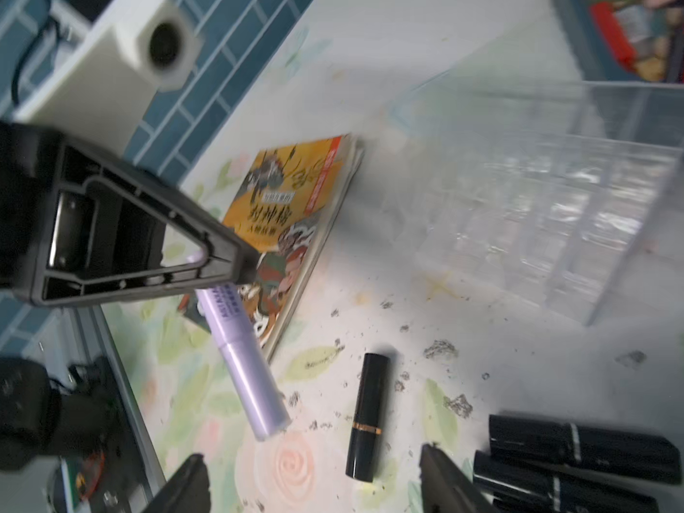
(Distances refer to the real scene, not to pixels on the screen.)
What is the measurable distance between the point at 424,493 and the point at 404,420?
14.7cm

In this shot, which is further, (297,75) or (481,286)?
(297,75)

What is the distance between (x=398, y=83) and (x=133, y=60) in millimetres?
320

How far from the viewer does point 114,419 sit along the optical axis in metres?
0.339

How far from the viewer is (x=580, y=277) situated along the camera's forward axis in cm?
22.7

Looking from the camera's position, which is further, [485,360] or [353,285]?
[353,285]

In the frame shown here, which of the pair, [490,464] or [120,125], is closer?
[120,125]

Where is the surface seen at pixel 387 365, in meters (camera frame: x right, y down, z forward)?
(0.032, 0.075, 0.240)

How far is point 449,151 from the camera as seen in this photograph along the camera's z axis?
1.033 feet

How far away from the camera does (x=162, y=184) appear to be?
0.123 metres

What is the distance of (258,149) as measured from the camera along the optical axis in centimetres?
45.5

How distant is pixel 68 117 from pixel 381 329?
0.746 feet

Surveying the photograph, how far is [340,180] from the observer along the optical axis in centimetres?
33.3

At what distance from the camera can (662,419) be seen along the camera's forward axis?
7.24 inches

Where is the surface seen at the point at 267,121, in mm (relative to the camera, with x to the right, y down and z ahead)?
(-110, -181, 474)

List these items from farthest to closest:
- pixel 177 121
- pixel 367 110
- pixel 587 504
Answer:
pixel 177 121 > pixel 367 110 > pixel 587 504

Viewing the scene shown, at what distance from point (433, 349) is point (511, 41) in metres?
0.284

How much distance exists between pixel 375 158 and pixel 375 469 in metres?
0.264

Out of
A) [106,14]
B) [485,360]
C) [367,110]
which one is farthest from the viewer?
[367,110]

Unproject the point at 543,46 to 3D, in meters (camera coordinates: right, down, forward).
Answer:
(0.175, -0.172, 0.322)

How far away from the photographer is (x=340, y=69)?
1.468 ft

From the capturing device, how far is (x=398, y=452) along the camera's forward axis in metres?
0.223

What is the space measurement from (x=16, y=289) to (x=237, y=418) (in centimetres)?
21.8
